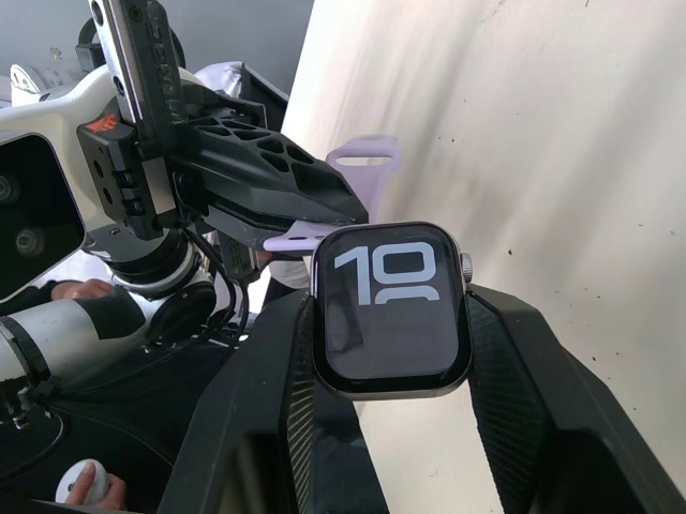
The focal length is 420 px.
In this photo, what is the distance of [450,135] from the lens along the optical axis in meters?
0.21

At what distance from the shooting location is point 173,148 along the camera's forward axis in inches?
5.15

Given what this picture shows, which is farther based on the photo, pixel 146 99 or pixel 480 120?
pixel 480 120

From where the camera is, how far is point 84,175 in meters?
0.14

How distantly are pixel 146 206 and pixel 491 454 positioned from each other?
12.0 centimetres

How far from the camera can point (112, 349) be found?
0.32 metres

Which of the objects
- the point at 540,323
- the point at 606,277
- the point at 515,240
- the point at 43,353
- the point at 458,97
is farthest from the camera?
the point at 43,353

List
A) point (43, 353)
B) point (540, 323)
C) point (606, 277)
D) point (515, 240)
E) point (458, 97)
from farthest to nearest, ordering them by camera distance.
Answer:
point (43, 353), point (458, 97), point (515, 240), point (606, 277), point (540, 323)

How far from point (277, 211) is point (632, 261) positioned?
0.10m

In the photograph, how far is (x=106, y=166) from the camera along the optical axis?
0.13 metres

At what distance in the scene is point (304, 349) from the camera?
0.269 ft

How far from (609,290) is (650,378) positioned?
25mm

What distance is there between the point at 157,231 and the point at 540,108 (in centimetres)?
14.4

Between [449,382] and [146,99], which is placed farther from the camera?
[146,99]

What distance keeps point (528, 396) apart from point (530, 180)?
0.356ft

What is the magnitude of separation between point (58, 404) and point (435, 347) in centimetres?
32.2

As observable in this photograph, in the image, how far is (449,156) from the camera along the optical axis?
0.20 metres

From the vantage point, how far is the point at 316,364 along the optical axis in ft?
0.30

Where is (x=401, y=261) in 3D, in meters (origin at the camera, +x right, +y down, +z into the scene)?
(0.013, 0.002, 0.098)

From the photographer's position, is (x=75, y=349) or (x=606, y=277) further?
(x=75, y=349)

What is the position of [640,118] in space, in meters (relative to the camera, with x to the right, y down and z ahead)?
(0.083, -0.038, 0.117)

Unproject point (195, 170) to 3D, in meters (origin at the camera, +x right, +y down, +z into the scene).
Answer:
(-0.045, -0.025, 0.127)

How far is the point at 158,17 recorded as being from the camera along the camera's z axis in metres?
0.12
